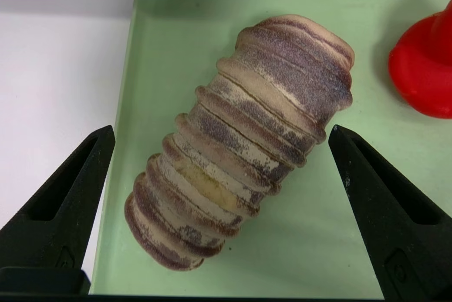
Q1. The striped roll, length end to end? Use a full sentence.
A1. Taking its longest dimension, the striped roll measures about 0.149 metres.

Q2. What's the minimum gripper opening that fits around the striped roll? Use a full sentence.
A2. The estimated width of the striped roll is 0.060 metres.

